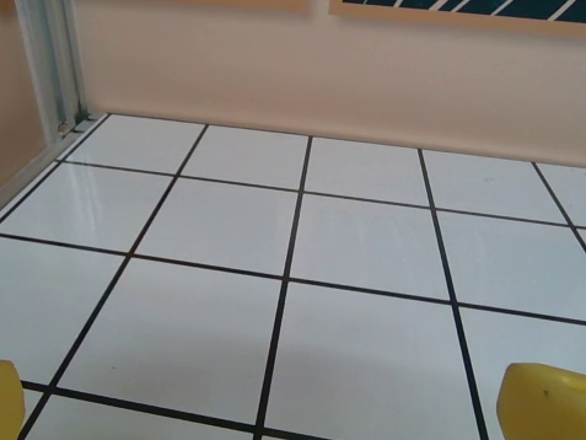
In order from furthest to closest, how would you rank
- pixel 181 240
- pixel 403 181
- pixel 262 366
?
pixel 403 181 > pixel 181 240 > pixel 262 366

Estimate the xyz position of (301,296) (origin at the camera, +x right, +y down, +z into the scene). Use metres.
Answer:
(0.005, 0.045, 0.287)

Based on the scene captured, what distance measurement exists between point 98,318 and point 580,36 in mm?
442

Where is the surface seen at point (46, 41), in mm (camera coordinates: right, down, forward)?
(-229, -166, 428)

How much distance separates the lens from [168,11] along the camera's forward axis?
0.450m

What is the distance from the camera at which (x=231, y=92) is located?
19.21 inches

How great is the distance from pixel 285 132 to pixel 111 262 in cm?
26.2

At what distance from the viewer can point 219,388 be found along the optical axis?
0.231m

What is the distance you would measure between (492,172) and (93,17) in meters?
0.400

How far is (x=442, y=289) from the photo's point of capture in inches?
11.96

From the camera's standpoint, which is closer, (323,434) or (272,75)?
(323,434)

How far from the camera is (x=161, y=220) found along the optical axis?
0.336 meters

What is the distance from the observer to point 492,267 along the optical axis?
32.6 cm

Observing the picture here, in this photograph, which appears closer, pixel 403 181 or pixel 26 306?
pixel 26 306

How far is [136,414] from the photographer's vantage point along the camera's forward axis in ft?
0.709

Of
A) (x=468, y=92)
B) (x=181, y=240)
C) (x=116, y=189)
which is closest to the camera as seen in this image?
(x=181, y=240)

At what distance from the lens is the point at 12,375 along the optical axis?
0.088 meters

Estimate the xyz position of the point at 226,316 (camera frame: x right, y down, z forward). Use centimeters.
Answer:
(-3.7, 5.3, 26.9)

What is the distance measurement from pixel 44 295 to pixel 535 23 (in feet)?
1.433

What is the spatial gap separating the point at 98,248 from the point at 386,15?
316 millimetres

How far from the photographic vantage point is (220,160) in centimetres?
41.2

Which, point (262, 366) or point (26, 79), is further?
point (26, 79)

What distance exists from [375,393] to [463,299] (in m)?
0.093
